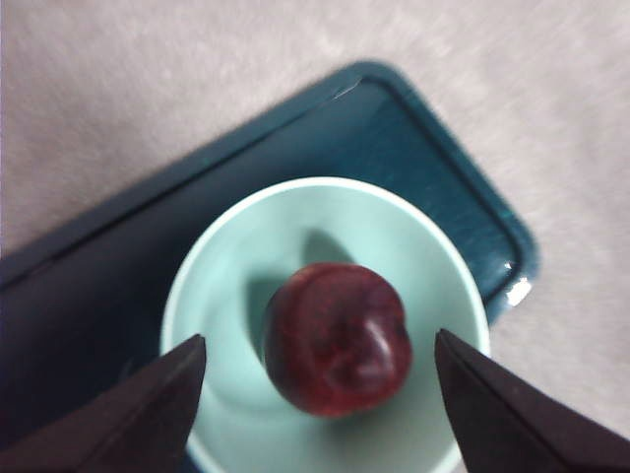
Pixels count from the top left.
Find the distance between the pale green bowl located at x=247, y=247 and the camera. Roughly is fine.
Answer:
Roughly 202 millimeters from the viewpoint.
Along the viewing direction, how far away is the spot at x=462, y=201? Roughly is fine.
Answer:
Depth: 260 millimeters.
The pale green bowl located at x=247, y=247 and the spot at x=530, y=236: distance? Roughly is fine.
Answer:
About 165 millimeters, straight-line.
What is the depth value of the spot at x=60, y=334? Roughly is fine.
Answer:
I'd estimate 189 millimeters.
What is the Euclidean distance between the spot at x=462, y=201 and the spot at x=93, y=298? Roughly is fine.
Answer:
approx 198 millimeters
